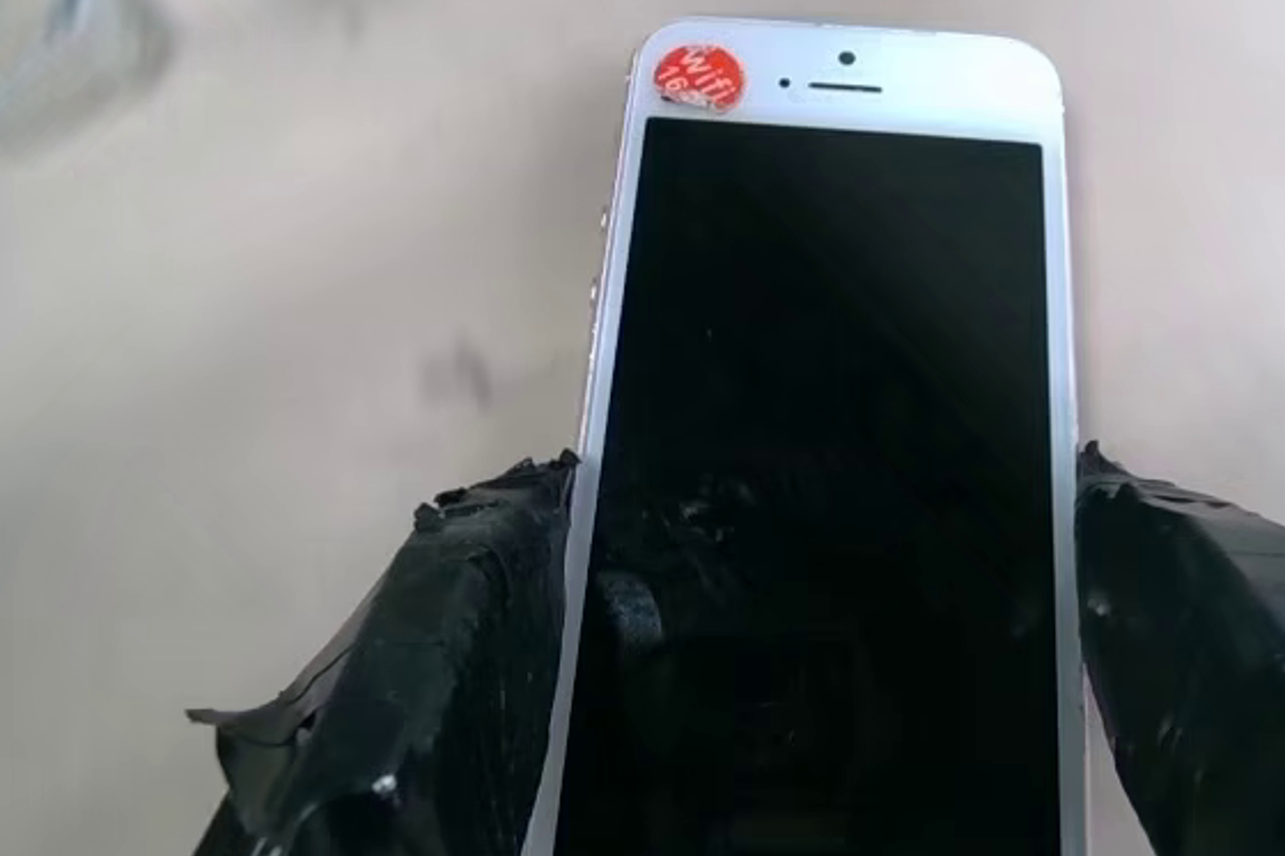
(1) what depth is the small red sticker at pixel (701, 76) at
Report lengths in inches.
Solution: 4.6 inches from the camera.
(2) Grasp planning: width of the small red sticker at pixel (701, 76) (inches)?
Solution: Around 0.4 inches, I'd say.
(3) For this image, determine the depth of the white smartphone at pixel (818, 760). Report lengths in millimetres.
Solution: Its depth is about 90 millimetres.
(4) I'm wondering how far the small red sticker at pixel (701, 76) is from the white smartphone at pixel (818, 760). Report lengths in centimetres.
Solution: My estimate is 8.4 centimetres.
